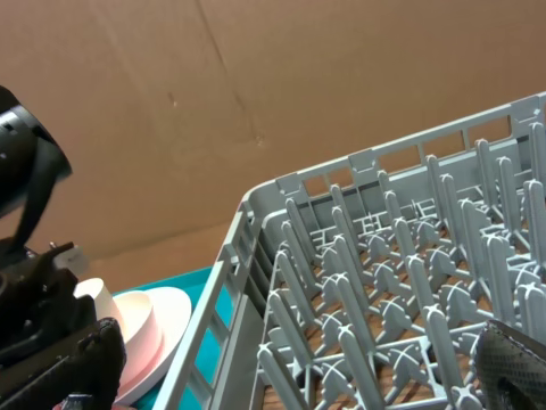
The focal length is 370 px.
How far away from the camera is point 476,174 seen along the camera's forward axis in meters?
0.406

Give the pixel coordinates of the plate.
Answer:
(148, 325)

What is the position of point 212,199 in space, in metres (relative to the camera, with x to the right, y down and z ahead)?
(-0.106, -0.009, 0.661)

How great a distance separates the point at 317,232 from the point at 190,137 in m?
0.285

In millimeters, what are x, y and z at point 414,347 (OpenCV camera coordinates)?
(107, 108, 271)

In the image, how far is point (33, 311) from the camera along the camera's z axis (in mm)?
243

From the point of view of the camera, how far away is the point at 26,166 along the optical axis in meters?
0.229

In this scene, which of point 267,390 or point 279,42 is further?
point 279,42

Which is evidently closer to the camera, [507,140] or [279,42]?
[507,140]

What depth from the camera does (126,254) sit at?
2.406 feet

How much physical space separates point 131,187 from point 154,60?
0.227m

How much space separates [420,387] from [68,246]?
0.313 meters

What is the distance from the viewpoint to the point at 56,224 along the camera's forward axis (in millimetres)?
746

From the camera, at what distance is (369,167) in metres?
0.436

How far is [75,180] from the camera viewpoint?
690mm

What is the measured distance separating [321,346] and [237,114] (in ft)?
1.282

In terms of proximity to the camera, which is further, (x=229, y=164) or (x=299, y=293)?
(x=229, y=164)

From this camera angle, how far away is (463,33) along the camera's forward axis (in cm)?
48.1
